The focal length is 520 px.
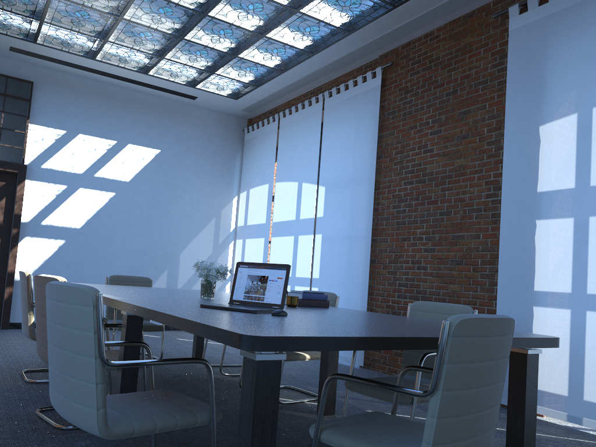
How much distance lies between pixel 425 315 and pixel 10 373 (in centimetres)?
362

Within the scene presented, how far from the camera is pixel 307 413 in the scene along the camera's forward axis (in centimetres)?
394

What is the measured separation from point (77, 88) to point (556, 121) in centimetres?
697

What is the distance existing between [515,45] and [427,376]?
132 inches

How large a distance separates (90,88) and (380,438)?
26.0 feet

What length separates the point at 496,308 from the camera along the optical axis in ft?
16.0

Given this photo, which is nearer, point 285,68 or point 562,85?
point 562,85

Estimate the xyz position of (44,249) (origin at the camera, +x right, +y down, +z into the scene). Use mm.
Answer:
(-3863, 90, 7860)

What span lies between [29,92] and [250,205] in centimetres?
384

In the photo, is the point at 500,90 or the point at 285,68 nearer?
the point at 500,90

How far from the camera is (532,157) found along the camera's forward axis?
464 centimetres

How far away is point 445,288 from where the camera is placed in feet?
17.7

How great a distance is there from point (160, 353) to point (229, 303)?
3.61 m

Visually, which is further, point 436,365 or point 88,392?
point 88,392

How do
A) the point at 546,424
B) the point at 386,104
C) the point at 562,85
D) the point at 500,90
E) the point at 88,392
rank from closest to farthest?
1. the point at 88,392
2. the point at 546,424
3. the point at 562,85
4. the point at 500,90
5. the point at 386,104

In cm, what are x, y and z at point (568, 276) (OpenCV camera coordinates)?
(223, 26, 425)

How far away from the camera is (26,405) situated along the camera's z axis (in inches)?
141

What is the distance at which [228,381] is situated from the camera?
4926 mm

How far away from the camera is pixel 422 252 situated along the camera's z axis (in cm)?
574

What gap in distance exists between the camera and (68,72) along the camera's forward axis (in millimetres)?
8081

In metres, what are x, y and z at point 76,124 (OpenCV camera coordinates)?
(-3.50, -1.89, 8.15)

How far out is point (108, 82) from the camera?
8385mm

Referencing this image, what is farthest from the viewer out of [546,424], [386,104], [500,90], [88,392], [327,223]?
[327,223]
